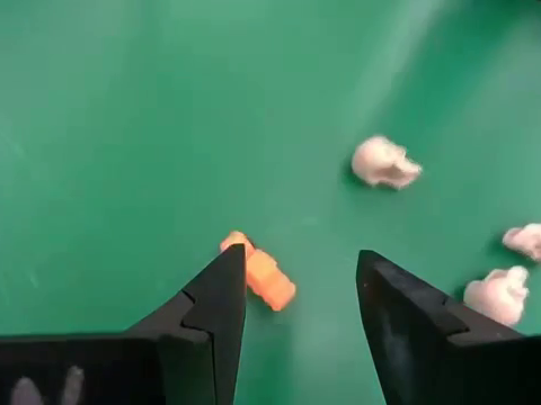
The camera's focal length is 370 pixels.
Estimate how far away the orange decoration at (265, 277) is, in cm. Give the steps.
Real size ≈ 3.9 cm
Edge pixels: (225, 237), (290, 302)
Apparent size = √((290 − 225)² + (302 − 237)²) = 92 px
Depth = focal length × real size / apparent size = 370 × 3.9 / 92 = 15.7 cm
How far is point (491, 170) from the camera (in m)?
0.208
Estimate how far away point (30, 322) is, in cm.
13.3
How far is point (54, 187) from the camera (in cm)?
15.5
